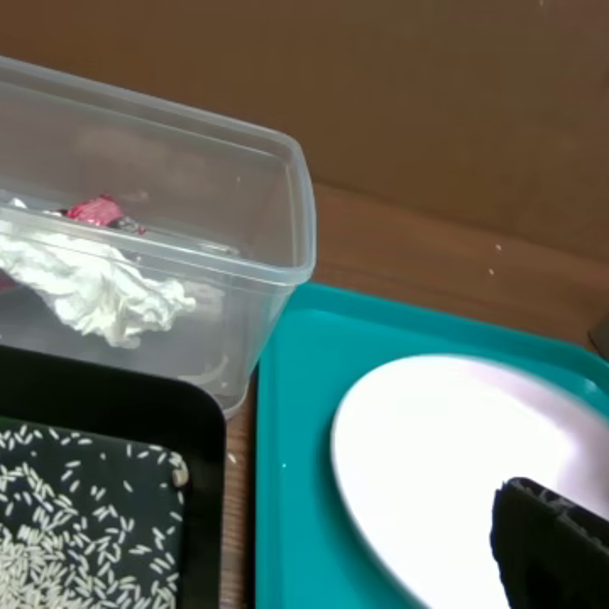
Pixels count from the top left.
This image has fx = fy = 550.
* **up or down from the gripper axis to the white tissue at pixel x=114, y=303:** Down.
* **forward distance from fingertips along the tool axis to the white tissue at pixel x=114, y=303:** 0.174 m.
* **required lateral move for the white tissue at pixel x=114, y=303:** Left.
